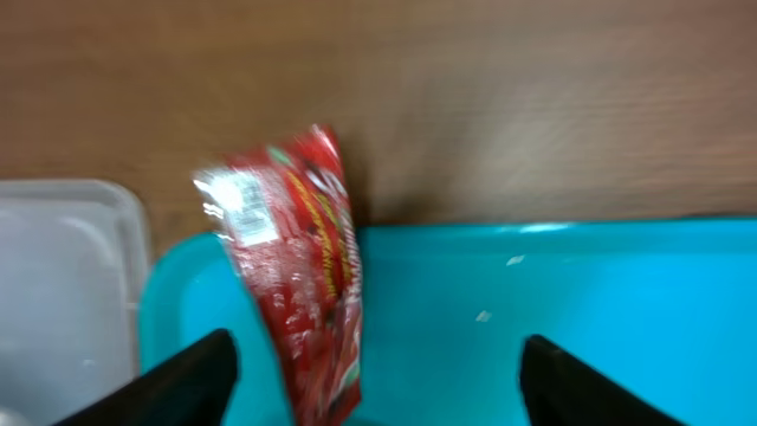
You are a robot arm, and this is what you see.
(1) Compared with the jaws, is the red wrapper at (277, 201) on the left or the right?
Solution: Left
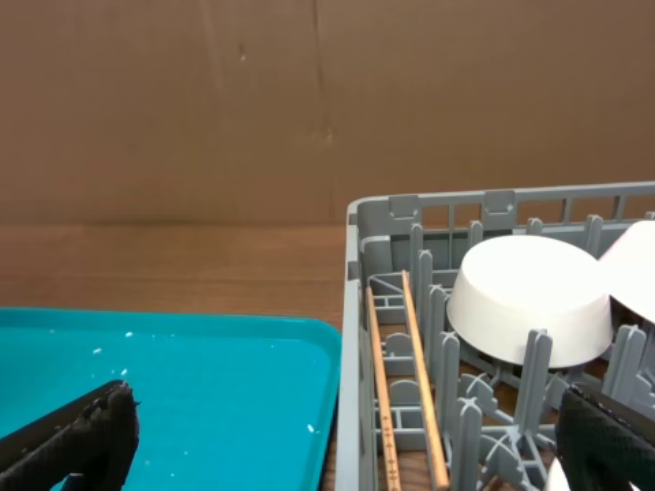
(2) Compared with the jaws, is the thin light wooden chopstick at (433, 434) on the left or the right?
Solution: Right
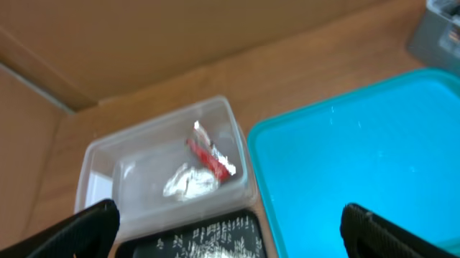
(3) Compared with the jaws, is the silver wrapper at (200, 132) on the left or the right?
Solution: Left
